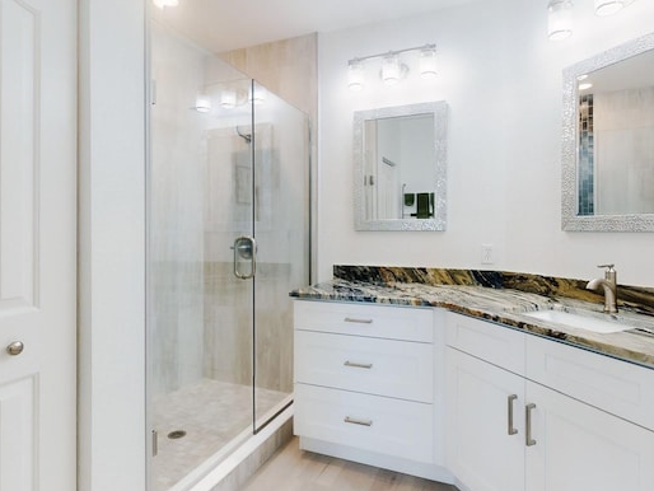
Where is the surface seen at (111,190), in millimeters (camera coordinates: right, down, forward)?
(-624, -162, 1150)

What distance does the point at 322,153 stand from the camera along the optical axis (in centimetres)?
254

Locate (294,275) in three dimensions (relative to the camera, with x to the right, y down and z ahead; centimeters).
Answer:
(-21, 19, 255)

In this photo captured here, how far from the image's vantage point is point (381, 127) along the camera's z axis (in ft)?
7.77

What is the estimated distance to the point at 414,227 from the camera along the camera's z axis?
7.54 feet

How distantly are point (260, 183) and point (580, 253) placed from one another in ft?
5.52

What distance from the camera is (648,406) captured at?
3.13 ft

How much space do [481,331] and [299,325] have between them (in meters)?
0.90

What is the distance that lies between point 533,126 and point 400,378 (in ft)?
4.66

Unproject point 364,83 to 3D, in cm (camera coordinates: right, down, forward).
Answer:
(24, -102, 240)

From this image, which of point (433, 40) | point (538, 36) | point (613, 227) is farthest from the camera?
point (433, 40)

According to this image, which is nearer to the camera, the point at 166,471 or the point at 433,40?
the point at 166,471

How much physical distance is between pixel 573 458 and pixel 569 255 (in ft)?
3.09

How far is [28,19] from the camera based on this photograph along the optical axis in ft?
3.18

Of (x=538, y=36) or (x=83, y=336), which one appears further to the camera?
(x=538, y=36)

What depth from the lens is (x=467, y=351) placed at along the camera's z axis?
1.59m

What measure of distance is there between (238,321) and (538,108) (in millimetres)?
1994

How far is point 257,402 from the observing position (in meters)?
2.24

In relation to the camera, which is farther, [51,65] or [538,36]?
[538,36]

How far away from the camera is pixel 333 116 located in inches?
98.1

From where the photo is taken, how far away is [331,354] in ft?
6.36

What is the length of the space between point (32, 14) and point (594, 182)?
2.06m

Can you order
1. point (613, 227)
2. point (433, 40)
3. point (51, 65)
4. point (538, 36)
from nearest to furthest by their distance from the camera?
point (51, 65) → point (613, 227) → point (538, 36) → point (433, 40)
